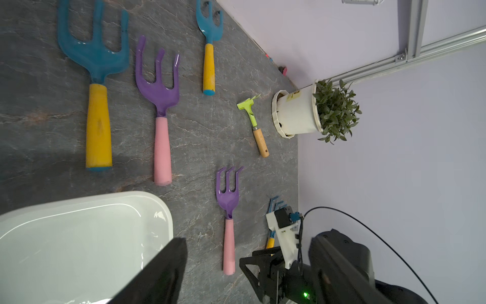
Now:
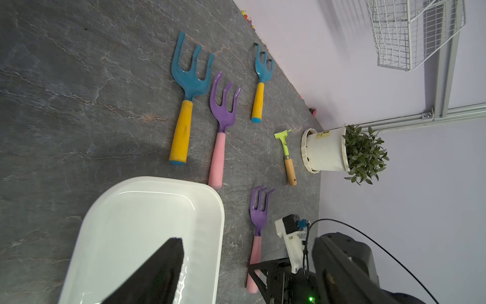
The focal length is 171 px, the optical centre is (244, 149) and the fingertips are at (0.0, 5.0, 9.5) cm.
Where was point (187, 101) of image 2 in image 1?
[95, 85]
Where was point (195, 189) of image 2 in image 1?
[128, 198]
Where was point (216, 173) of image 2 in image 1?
[161, 168]
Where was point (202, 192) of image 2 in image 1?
[138, 198]
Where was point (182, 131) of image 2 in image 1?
[95, 127]
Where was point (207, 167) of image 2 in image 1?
[150, 162]
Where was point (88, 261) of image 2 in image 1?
out of view
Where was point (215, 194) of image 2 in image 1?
[155, 199]
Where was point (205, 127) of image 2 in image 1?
[136, 114]
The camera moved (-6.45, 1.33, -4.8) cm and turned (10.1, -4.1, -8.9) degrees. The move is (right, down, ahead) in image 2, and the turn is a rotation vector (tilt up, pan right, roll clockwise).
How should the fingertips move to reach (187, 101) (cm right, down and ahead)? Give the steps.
Match in image 1: (95, 85)
Lens distortion: small
With the camera's turn undone = (95, 85) rotated by (-10.1, 4.1, 8.9) degrees = (131, 101)
Parallax in x = 131 - 187 = -56 px
Pixels from centre = 131 - 244 = -113 px
Depth = (focal length · move right - pixels from centre · move ahead) / parallax = (171 · (-6.45) - (-113) · (-4.8)) / (-56) = (-1102.95 - 542.4) / (-56) = -1645.35 / (-56) = 29.4 cm
Right of the camera ≈ -9.9 cm
Down from the camera ≈ -7.8 cm
Offset = (right, down, depth) - fingertips = (-9.9, -7.8, 29.4) - (0.0, 5.0, 9.5) = (-9.9, -12.8, 19.9) cm
Between the fingers? no
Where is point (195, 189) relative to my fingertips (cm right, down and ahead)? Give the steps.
Match in image 1: (128, 198)
Lens distortion: small
With the camera's turn undone = (128, 198) rotated by (-10.1, 4.1, 8.9) degrees = (131, 211)
Parallax in x = 131 - 195 = -64 px
Pixels from centre = 131 - 244 = -113 px
Depth = (focal length · move right - pixels from centre · move ahead) / parallax = (171 · (-6.45) - (-113) · (-4.8)) / (-64) = (-1102.95 - 542.4) / (-64) = -1645.35 / (-64) = 25.7 cm
Right of the camera ≈ -7.4 cm
Down from the camera ≈ 5.5 cm
Offset = (right, down, depth) - fingertips = (-7.4, 5.5, 25.7) - (0.0, 5.0, 9.5) = (-7.4, 0.5, 16.2) cm
Between the fingers? no
